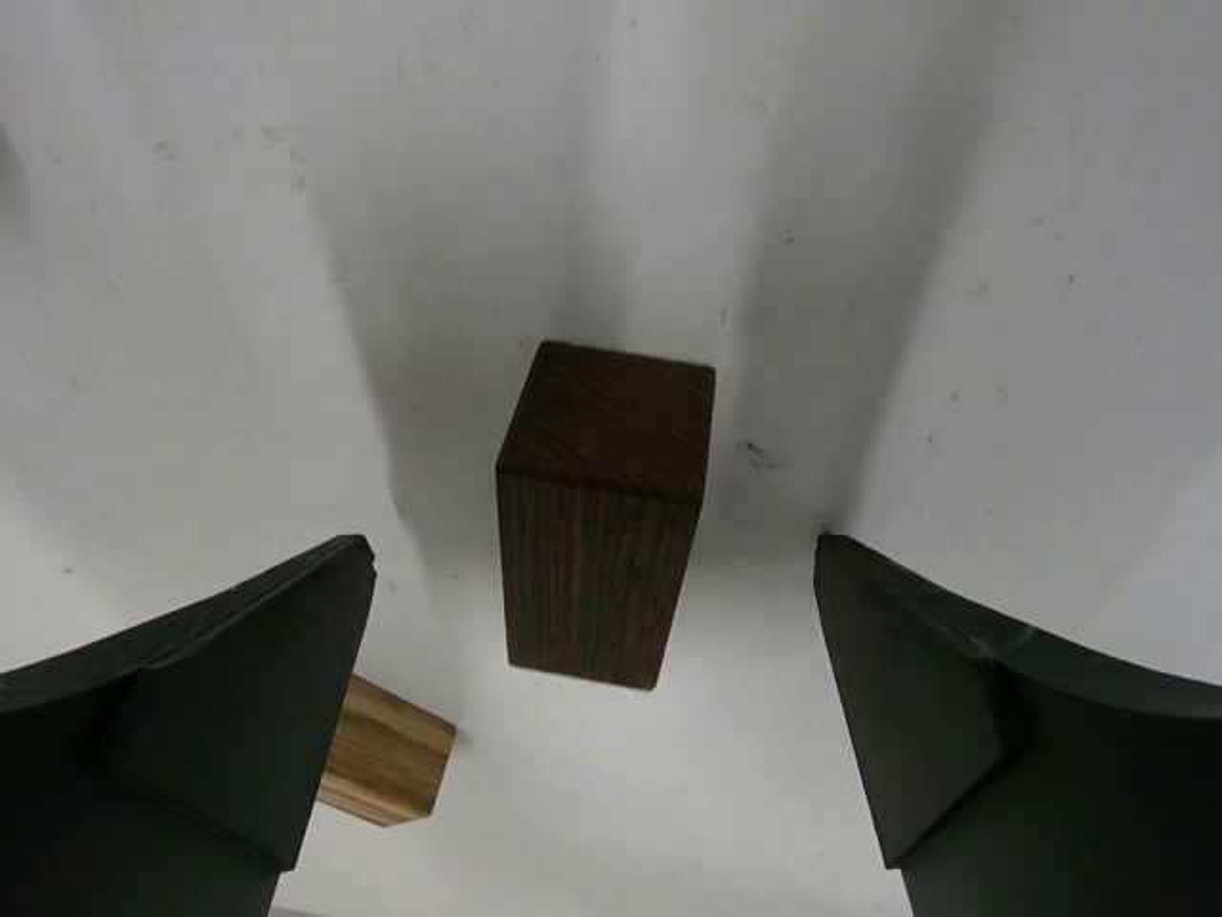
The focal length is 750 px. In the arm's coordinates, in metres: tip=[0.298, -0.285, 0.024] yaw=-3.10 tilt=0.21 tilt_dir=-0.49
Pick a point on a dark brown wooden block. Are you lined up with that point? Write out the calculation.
Dark brown wooden block: at (608, 514)
Spot straight below the gripper: (587, 550)
Error right in the picture ≈ 0.010 m
Error up in the picture ≈ 0.038 m
Picture right, in the arm's axes = (cos(yaw), sin(yaw)) = (cos(-3.10), sin(-3.10)) = (-0.999, -0.042)
Picture up, in the arm's axes = (-sin(yaw), cos(yaw)) = (0.042, -0.999)
Move = error right × picture right + error up × picture up = 0.010 × (-0.999, -0.042) + 0.038 × (0.042, -0.999) = (-0.008, -0.038) m
New position = tip + move = (0.298, -0.285) + (-0.008, -0.038) = (0.290, -0.323) m
Length of the move = √((-0.008)² + (-0.038)²) = 0.039 m
Lined up (within 0.02 m)? 0.039 ≥ 0.02, so no
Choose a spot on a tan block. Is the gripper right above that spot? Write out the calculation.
Tan block: at (388, 749)
Spot straight below the gripper: (587, 550)
Error right in the picture ≈ -0.065 m
Error up in the picture ≈ -0.105 m
Picture right, in the arm's axes = (cos(yaw), sin(yaw)) = (cos(-3.10), sin(-3.10)) = (-0.999, -0.042)
Picture up, in the arm's axes = (-sin(yaw), cos(yaw)) = (0.042, -0.999)
Move = error right × picture right + error up × picture up = -0.065 × (-0.999, -0.042) + (-0.105) × (0.042, -0.999) = (0.061, 0.108) m
New position = tip + move = (0.298, -0.285) + (0.061, 0.108) = (0.359, -0.177) m
Length of the move = √(0.061² + 0.108²) = 0.124 m
Lined up (within 0.02 m)? 0.124 ≥ 0.02, so no
